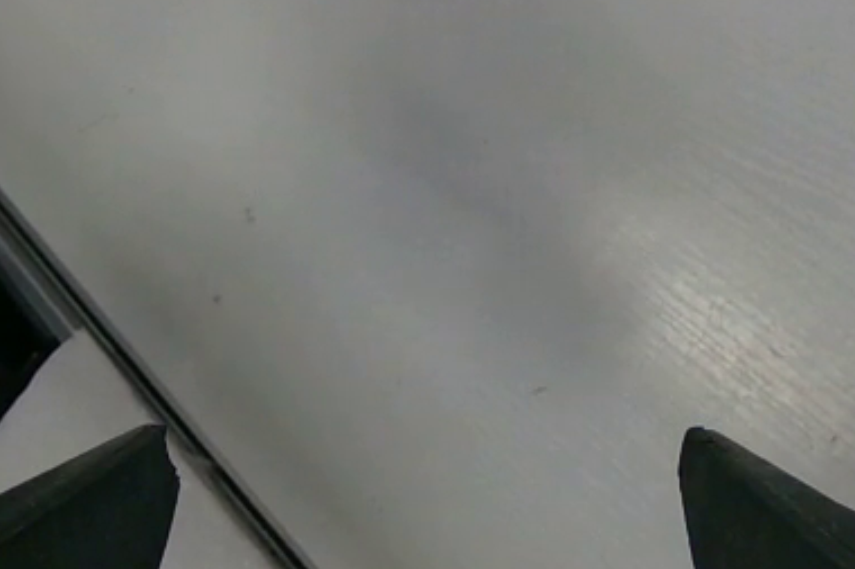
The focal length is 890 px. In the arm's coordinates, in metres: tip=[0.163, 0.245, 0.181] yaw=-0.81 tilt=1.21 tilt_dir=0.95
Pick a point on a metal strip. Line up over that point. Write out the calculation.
Metal strip: pixel (37, 264)
Where the gripper would land: (665, 525)
Error right in the picture ~ -0.309 m
Error up in the picture ~ 0.141 m
Picture right, in the arm's axes = (cos(yaw), sin(yaw)) = (cos(-0.81), sin(-0.81)) = (0.689, -0.724)
Picture up, in the arm's axes = (-sin(yaw), cos(yaw)) = (0.724, 0.689)
Move = error right * picture right + error up * picture up = -0.309 * (0.689, -0.724) + 0.141 * (0.724, 0.689) = (-0.111, 0.321) m
New position = tip + move = (0.163, 0.245) + (-0.111, 0.321) = (0.052, 0.566) m
Length of the move = sqrt((-0.111)**2 + 0.321**2) = 0.340 m
Lined up already (within 0.02 m)? 0.340 >= 0.02, so no
